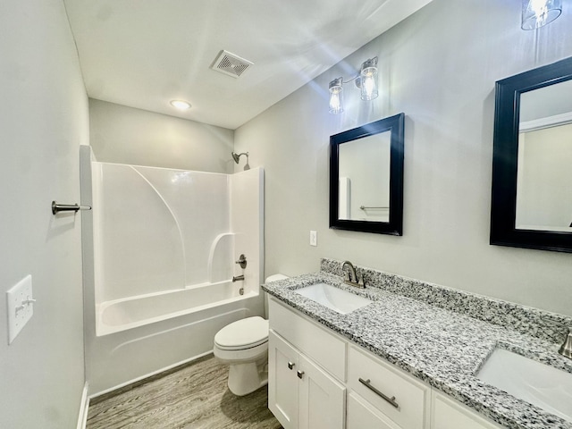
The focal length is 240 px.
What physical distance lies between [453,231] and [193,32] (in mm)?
1835

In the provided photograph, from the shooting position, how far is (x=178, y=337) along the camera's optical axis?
210cm

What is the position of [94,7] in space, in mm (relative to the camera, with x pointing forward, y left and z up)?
(1258, 1022, 1104)

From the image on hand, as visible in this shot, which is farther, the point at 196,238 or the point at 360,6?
the point at 196,238

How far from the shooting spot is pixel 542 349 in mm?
820

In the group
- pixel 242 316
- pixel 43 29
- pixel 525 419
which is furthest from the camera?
pixel 242 316

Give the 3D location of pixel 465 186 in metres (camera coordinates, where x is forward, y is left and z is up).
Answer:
(1.11, -0.84, 0.13)

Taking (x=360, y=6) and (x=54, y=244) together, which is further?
(x=360, y=6)

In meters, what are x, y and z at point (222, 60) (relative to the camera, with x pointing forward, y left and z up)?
(1.66, 0.44, 1.09)

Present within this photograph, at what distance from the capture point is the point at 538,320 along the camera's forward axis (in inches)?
35.6

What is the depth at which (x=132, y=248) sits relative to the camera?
8.00ft

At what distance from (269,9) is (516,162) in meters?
1.39

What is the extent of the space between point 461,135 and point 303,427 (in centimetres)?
168

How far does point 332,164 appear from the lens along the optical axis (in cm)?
174

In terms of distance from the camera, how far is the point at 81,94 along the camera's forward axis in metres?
1.85

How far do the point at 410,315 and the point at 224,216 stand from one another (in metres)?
2.40

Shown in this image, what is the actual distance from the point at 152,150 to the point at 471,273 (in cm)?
297

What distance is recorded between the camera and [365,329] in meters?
0.97

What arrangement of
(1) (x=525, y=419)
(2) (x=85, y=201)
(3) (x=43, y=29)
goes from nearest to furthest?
(1) (x=525, y=419) < (3) (x=43, y=29) < (2) (x=85, y=201)

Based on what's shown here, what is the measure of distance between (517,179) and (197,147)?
114 inches

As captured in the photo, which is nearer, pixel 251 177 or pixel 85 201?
pixel 85 201

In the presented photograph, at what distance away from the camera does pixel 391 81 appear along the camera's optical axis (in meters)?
1.39

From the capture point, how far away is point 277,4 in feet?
4.05
